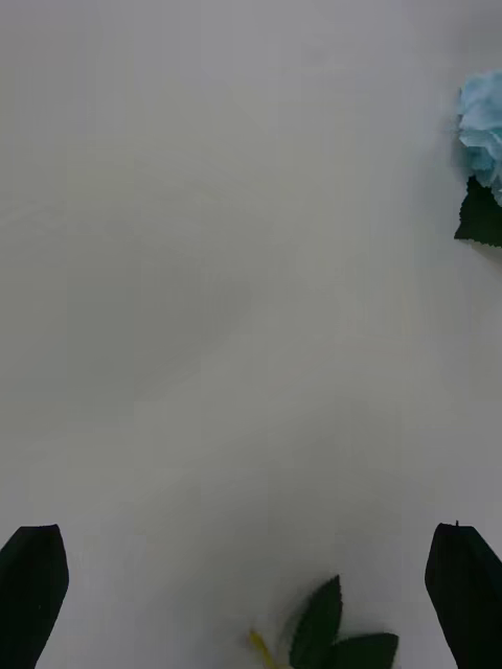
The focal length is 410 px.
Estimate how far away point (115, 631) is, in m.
0.178
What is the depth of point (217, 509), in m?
0.199
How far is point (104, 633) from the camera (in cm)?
17.7
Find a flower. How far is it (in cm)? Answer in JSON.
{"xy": [480, 108], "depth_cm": 25.4}
